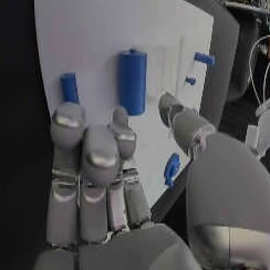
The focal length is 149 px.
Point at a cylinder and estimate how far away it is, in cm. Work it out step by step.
Location: (133, 81)
Edge pixels: (117, 82), (146, 82)
Size in the image = 146 - 117 = 29 px
Actual size: about 3.4 cm
Distance = focal length * actual size / size in the image = 149 * 3.4 / 29 = 17.5 cm
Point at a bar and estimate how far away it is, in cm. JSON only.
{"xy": [70, 86], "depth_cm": 11.5}
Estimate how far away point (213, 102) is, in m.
0.564
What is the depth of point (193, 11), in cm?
24.3
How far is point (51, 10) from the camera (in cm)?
8.9
